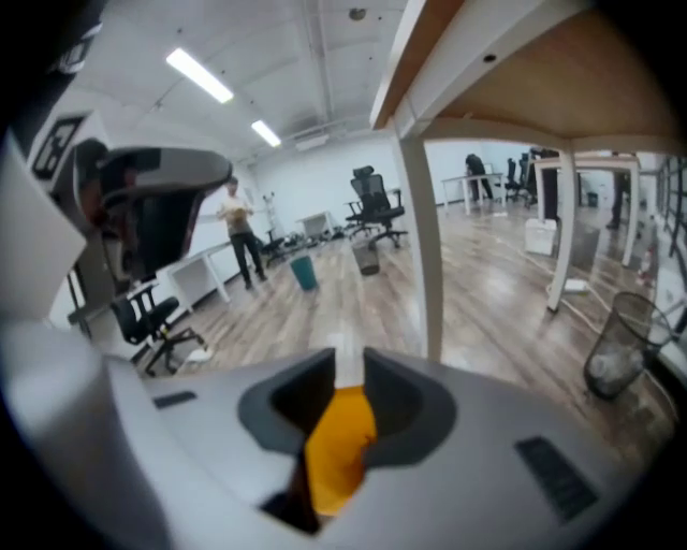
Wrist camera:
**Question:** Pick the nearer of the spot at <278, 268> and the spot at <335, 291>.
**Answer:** The spot at <335, 291>.

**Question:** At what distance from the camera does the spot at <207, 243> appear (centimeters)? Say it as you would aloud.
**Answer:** Two hundred fifty-seven centimetres.

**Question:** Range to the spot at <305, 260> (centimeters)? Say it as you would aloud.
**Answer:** One hundred forty-four centimetres.

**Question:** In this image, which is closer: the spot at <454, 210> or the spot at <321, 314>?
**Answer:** The spot at <321, 314>.

